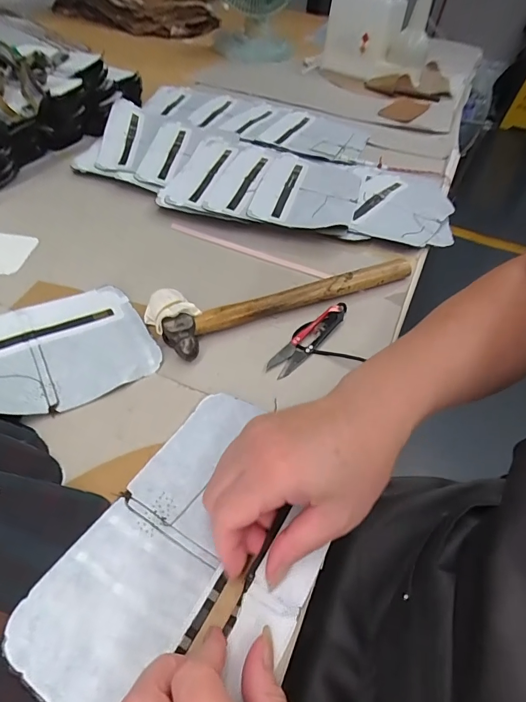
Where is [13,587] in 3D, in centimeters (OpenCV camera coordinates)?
(-13.4, 12.7, 21.9)

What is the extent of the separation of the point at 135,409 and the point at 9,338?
13.7 centimetres

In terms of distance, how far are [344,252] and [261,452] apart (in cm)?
35.0

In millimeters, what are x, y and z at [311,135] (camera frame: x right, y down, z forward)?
(89, -393, 745)

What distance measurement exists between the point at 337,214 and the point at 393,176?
19.1 centimetres

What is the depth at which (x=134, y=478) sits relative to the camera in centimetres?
27.9

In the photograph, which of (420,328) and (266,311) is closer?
(420,328)

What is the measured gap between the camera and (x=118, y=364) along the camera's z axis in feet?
1.13

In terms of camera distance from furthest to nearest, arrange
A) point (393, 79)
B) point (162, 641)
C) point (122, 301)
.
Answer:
point (393, 79) > point (122, 301) > point (162, 641)

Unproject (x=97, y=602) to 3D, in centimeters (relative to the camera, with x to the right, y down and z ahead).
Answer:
(-9.1, 13.9, 22.5)

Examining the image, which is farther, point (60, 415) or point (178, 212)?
point (178, 212)

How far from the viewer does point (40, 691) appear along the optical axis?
197mm

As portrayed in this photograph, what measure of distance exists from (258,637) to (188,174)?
553 mm

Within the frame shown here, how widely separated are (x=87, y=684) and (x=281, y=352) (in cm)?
25.8

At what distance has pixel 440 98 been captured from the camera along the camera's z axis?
3.552ft

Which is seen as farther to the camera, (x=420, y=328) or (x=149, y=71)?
(x=149, y=71)

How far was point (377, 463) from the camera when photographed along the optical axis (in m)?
0.23

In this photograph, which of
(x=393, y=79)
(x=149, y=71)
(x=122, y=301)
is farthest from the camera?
(x=393, y=79)

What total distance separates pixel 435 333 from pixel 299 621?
22.0 centimetres

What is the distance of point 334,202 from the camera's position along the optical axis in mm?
558

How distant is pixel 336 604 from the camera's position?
387 millimetres

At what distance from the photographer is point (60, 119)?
22.46 inches

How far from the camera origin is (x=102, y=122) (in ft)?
2.08
